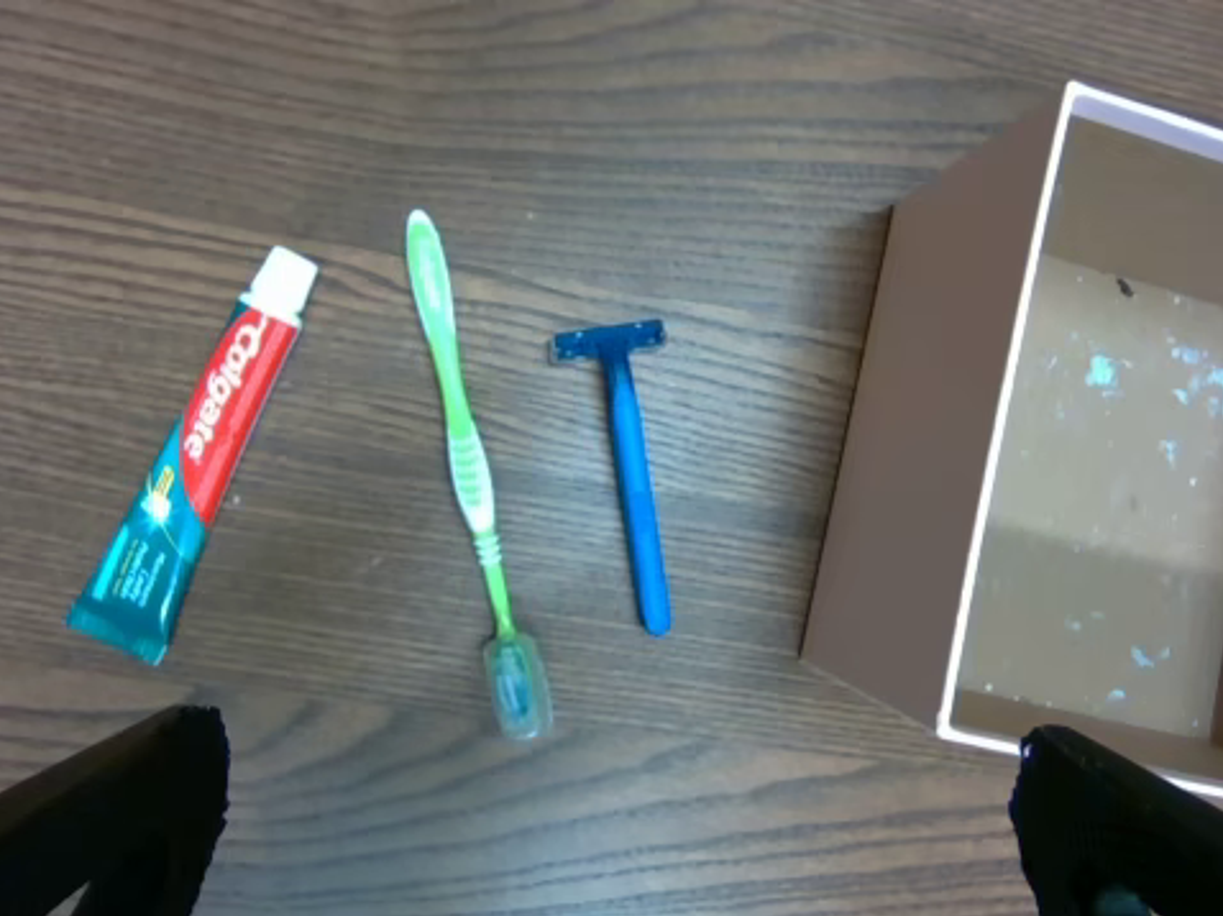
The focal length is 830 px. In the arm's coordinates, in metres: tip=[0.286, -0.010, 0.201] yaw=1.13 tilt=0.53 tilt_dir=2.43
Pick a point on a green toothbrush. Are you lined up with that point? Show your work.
Green toothbrush: pixel (515, 666)
Spot straight below the gripper: (521, 587)
Offset right in the picture: about -0.003 m
Offset up in the picture: about -0.025 m
Picture right, in the arm's axes = (cos(yaw), sin(yaw)) = (cos(1.13), sin(1.13)) = (0.427, 0.904)
Picture up, in the arm's axes = (-sin(yaw), cos(yaw)) = (-0.904, 0.427)
Move = offset right * picture right + offset up * picture up = -0.003 * (0.427, 0.904) + (-0.025) * (-0.904, 0.427) = (0.021, -0.013) m
Target = tip + move = (0.286, -0.010) + (0.021, -0.013) = (0.307, -0.023) m
Distance to move = sqrt(0.021^2 + (-0.013)^2) = 0.025 m
Lined up (within 0.02 m)? 0.025 >= 0.02, so no
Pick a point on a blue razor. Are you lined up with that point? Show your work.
Blue razor: pixel (605, 344)
Spot straight below the gripper: (521, 587)
Offset right in the picture: about 0.028 m
Offset up in the picture: about 0.088 m
Picture right, in the arm's axes = (cos(yaw), sin(yaw)) = (cos(1.13), sin(1.13)) = (0.427, 0.904)
Picture up, in the arm's axes = (-sin(yaw), cos(yaw)) = (-0.904, 0.427)
Move = offset right * picture right + offset up * picture up = 0.028 * (0.427, 0.904) + 0.088 * (-0.904, 0.427) = (-0.068, 0.063) m
Target = tip + move = (0.286, -0.010) + (-0.068, 0.063) = (0.218, 0.053) m
Distance to move = sqrt((-0.068)^2 + 0.063^2) = 0.093 m
Lined up (within 0.02 m)? 0.093 >= 0.02, so no
